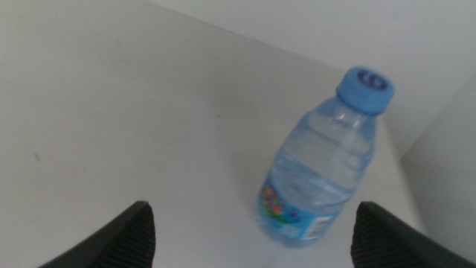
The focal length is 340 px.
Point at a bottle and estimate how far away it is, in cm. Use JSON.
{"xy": [324, 155], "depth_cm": 21.6}
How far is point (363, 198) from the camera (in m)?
0.350
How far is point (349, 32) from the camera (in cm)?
52.1
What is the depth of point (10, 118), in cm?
31.2
